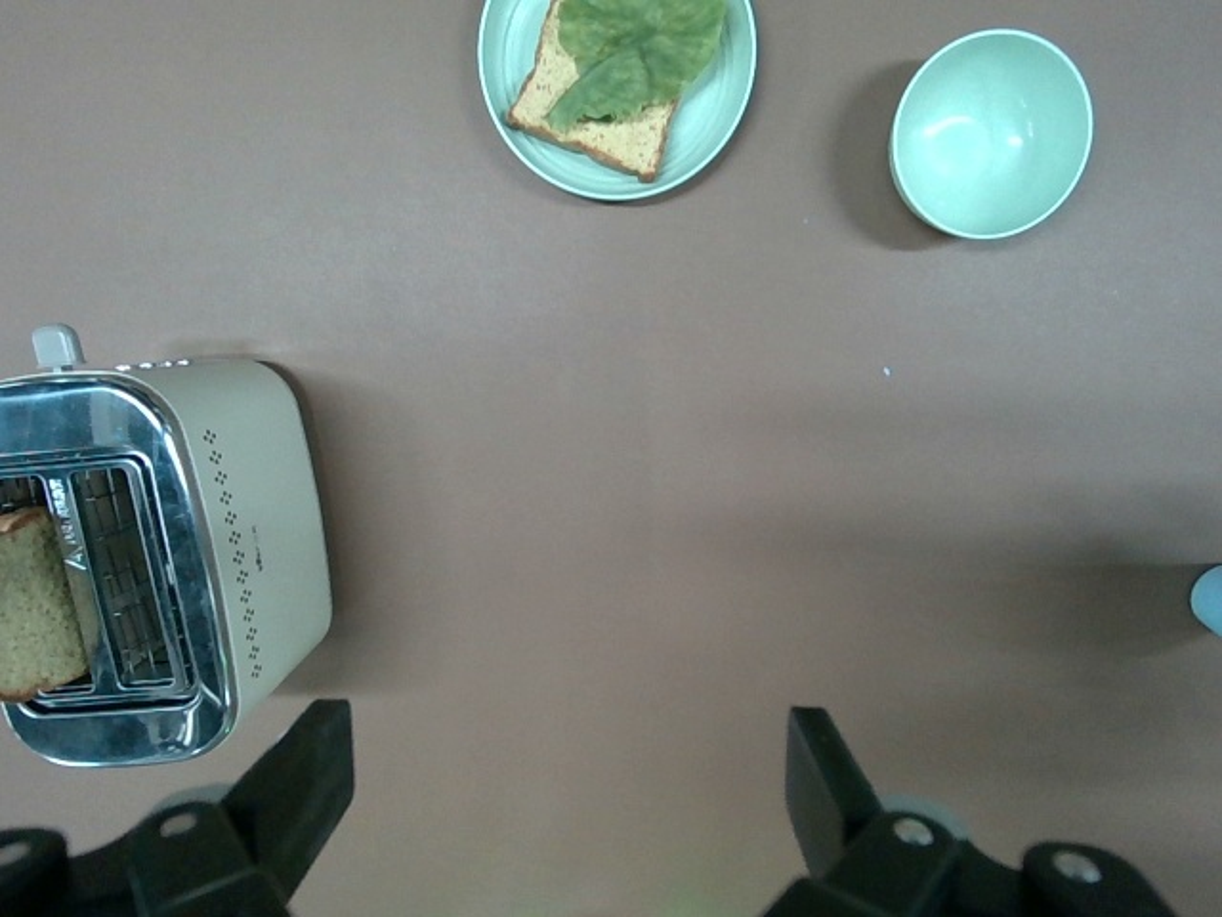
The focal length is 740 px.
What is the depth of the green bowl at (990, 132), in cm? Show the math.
Physical size ≈ 13.1 cm
Opposite edges: (892, 133), (1091, 133)
Apparent size = 1091 - 892 = 199 px
Distance from the camera = focal length * physical size / apparent size = 740 * 13.1 / 199 = 48.7 cm
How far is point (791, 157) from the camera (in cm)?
55.2
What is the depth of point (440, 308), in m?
0.580
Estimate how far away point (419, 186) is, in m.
0.563
